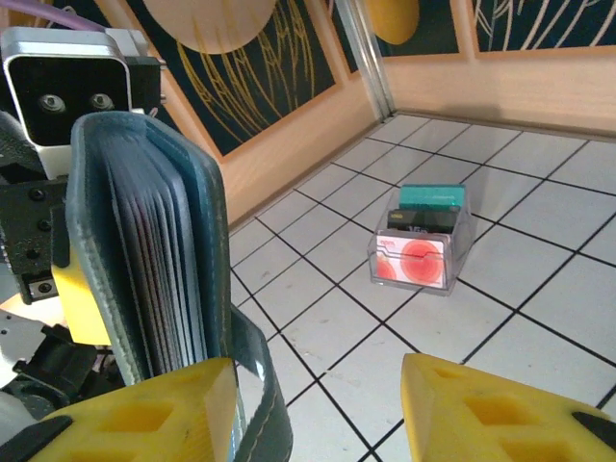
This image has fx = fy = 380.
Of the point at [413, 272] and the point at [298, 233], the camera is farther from the point at [298, 233].
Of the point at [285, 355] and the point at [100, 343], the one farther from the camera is the point at [285, 355].
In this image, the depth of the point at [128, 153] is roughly 9.5 centimeters.
